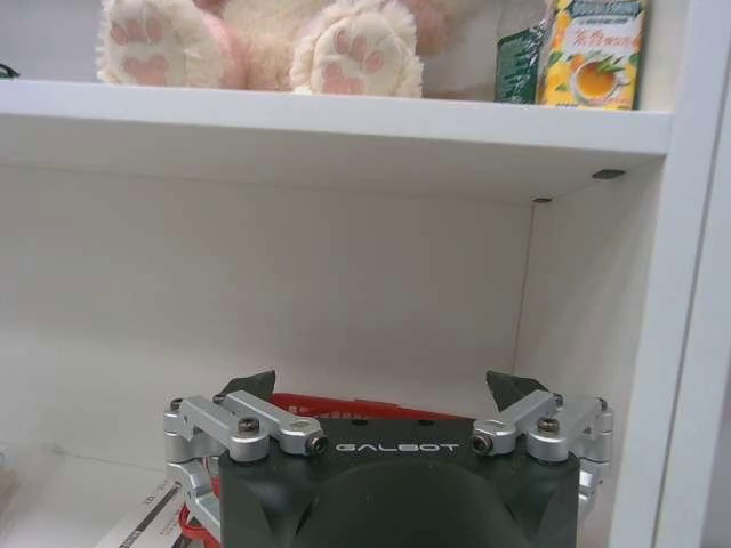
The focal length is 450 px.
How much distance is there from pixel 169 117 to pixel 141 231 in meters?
0.302

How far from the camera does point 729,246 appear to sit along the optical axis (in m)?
0.189

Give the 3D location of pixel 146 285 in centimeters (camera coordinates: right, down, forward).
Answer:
(-23.2, 0.9, 48.8)

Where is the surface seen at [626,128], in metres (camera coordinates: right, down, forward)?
(0.115, -0.064, 0.191)

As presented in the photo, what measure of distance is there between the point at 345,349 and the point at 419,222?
0.493ft

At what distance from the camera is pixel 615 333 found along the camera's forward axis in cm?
22.4

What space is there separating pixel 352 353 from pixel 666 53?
0.349 m

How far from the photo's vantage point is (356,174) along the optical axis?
12.92 inches

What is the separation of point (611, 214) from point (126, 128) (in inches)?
10.60

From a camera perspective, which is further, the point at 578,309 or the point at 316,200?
the point at 316,200

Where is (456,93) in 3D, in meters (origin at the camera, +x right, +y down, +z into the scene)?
(0.089, -0.170, 0.410)

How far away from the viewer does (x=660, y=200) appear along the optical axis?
0.630ft

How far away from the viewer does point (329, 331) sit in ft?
1.520

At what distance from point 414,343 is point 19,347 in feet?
1.489

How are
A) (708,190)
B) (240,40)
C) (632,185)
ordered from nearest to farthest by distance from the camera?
(708,190)
(632,185)
(240,40)

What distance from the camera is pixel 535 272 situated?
1.317 feet

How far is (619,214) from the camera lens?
23.4 cm

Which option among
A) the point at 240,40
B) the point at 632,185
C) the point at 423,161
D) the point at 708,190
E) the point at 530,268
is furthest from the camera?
the point at 530,268

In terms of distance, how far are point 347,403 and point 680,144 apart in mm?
351

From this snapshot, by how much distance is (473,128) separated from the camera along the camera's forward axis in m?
0.200

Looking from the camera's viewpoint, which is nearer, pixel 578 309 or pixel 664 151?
pixel 664 151

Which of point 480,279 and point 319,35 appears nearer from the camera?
point 319,35

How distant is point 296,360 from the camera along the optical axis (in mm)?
470
